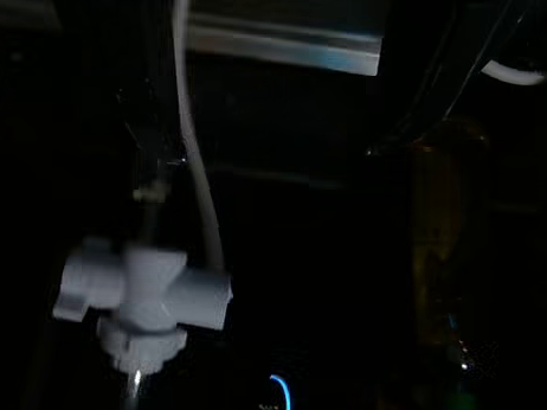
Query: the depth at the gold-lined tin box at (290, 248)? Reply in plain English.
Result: I can't answer that: there isn't a gold-lined tin box in the photo.
Query: Length of the straight line joining point (240, 173) and point (178, 313)? Reply in plain English.
Result: Roughly 25.9 cm.
Query: Give me the range from the camera to the white faucet fitting at (145, 290). Reply in plain English.
Result: Estimated at 22.2 cm.
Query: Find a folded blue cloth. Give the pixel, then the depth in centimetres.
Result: I can't answer that: there isn't a folded blue cloth in the photo.
